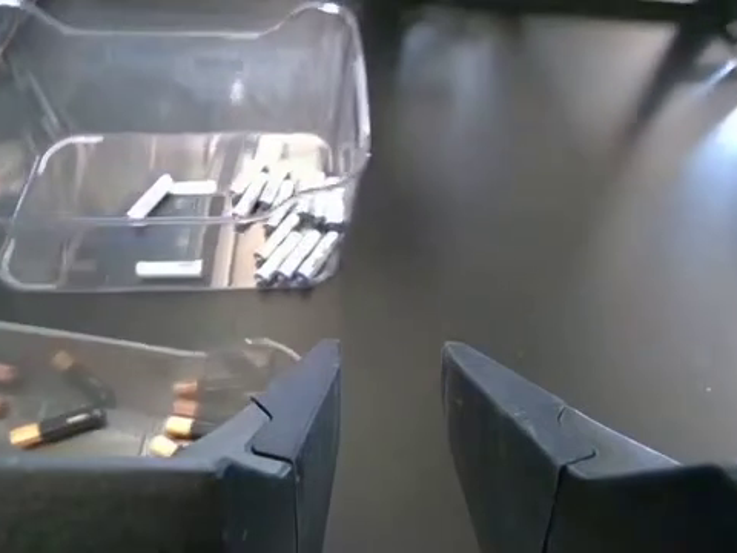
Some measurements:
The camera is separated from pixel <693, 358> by 12.9 in.
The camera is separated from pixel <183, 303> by 12.5 in.
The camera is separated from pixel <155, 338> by 11.9 in.
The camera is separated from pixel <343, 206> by 14.0 in.
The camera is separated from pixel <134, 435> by 10.7 in.
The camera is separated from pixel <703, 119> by 18.0 in.
